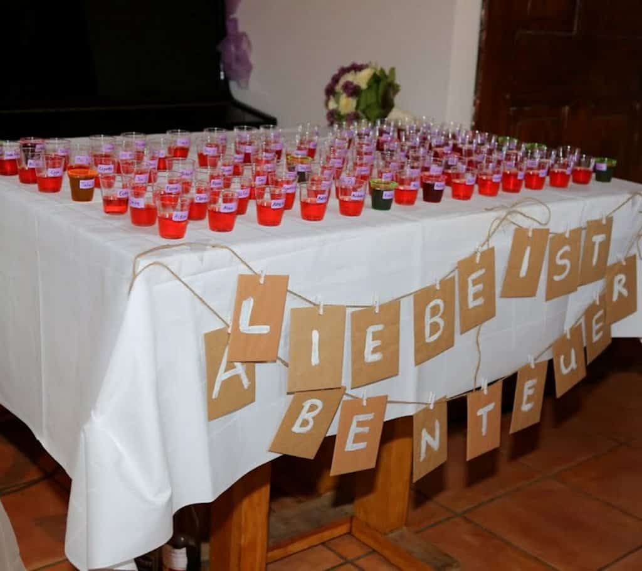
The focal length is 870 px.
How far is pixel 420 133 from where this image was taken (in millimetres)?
2584

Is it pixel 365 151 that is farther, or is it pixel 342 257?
pixel 365 151

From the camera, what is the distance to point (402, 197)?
1943 mm

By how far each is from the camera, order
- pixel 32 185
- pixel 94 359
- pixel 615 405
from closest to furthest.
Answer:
pixel 94 359, pixel 32 185, pixel 615 405

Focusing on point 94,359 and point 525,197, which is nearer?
point 94,359

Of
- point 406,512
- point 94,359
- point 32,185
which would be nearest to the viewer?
point 94,359

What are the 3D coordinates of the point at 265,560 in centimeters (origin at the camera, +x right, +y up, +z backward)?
(-12, -60, -190)

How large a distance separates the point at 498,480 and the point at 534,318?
30.3 inches

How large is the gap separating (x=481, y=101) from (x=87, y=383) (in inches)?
94.8

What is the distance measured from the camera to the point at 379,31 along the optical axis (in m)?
3.59

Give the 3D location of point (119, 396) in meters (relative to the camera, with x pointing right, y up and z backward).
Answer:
(-0.32, -0.18, -1.39)

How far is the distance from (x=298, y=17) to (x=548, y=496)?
7.99ft

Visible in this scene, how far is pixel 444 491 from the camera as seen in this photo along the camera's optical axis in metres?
2.59

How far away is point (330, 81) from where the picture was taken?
3.69m

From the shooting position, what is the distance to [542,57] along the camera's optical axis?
3.62 m

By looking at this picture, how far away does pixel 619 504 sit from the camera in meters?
2.58

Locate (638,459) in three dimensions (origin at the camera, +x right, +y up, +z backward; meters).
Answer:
(1.04, -0.57, -2.87)

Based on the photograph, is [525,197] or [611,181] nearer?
[525,197]

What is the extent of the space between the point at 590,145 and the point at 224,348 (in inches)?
118

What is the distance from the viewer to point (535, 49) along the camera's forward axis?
11.7ft

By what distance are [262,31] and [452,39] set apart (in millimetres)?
1233

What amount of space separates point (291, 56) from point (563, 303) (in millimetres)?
2316

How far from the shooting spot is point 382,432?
216 centimetres
